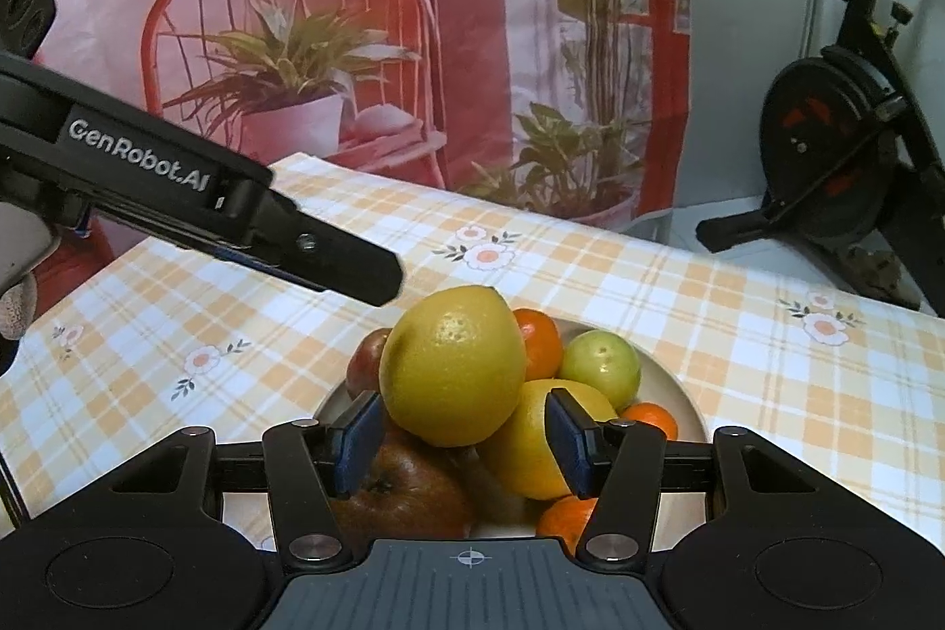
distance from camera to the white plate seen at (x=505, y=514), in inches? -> About 8.4 in from the camera.
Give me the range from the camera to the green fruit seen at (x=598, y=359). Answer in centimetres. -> Roughly 23.3 cm from the viewpoint.
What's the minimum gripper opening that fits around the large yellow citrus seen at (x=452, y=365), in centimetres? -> My estimate is 5.5 cm.
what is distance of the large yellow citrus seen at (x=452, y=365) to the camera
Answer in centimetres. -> Close to 17.4 cm.
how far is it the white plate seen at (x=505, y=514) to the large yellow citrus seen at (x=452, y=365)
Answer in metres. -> My estimate is 0.090 m.
